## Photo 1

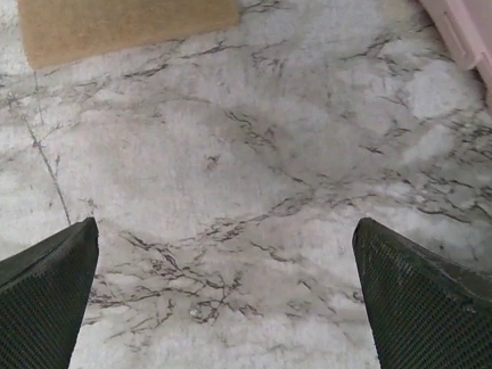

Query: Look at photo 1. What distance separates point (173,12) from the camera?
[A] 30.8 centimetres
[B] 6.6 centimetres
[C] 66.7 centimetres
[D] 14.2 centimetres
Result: [A] 30.8 centimetres
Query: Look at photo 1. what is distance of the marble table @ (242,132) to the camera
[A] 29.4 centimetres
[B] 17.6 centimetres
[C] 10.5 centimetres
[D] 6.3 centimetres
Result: [A] 29.4 centimetres
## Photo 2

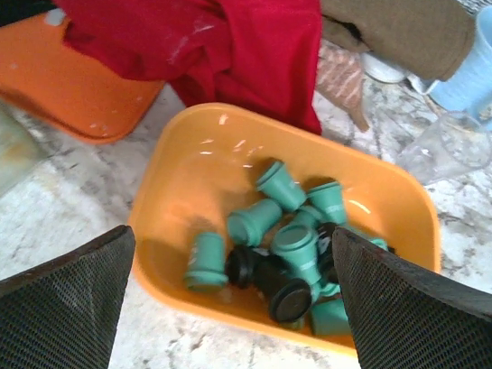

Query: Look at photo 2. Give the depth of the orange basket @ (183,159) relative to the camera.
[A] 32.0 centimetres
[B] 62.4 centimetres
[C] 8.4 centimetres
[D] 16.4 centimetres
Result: [A] 32.0 centimetres
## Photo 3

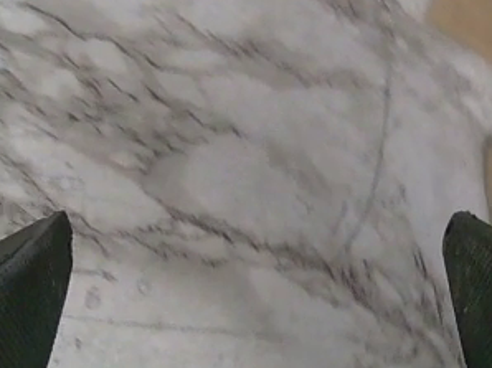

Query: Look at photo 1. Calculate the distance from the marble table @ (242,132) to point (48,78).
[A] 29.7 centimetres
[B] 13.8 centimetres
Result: [B] 13.8 centimetres
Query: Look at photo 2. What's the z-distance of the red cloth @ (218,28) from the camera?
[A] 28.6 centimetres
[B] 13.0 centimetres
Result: [A] 28.6 centimetres
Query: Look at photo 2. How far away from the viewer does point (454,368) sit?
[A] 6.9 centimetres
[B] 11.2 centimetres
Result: [A] 6.9 centimetres
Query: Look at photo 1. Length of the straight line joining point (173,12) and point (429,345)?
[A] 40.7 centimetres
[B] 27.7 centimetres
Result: [B] 27.7 centimetres
